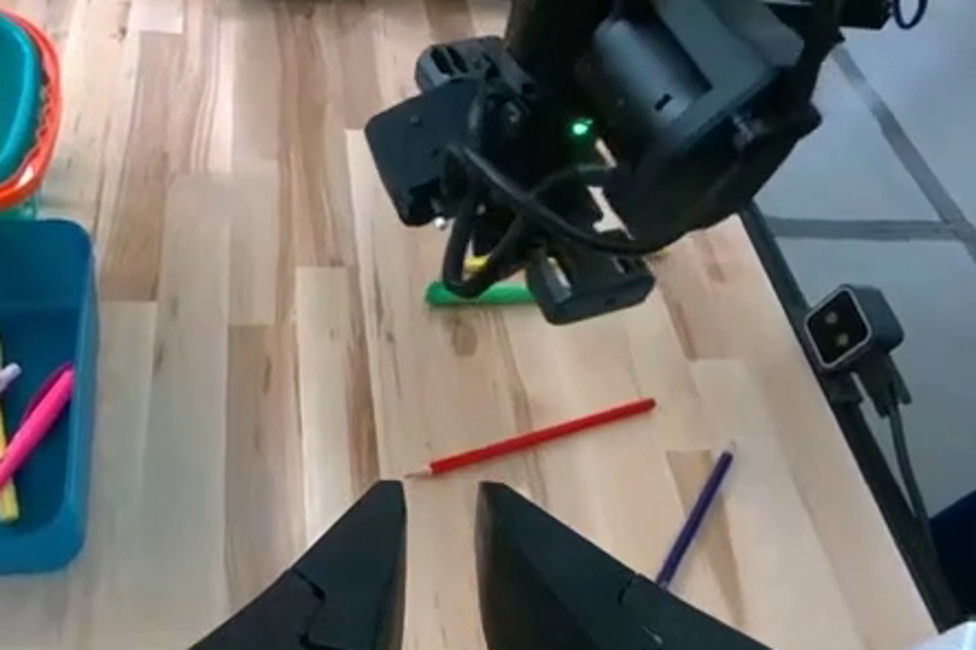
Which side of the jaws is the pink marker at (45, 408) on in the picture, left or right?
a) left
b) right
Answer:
a)
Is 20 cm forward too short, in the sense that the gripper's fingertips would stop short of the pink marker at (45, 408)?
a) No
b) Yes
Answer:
b)
